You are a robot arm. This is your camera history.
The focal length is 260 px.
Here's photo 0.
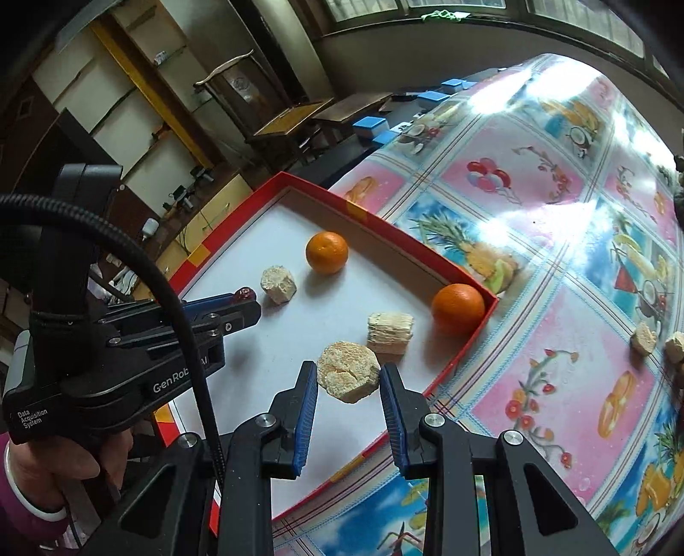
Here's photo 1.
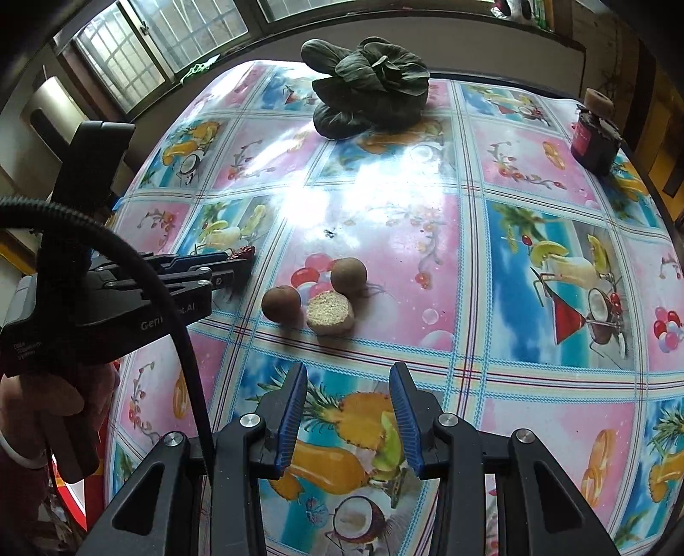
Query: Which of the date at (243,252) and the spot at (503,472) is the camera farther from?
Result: date at (243,252)
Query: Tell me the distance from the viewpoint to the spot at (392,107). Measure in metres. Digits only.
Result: 0.22
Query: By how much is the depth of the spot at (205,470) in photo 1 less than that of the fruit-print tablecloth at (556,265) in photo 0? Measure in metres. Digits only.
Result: 0.10
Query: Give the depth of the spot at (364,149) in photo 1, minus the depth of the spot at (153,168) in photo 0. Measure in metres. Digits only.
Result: -1.06
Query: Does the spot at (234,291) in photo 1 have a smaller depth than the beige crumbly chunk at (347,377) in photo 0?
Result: No.
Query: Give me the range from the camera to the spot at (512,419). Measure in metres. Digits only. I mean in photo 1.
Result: 0.11
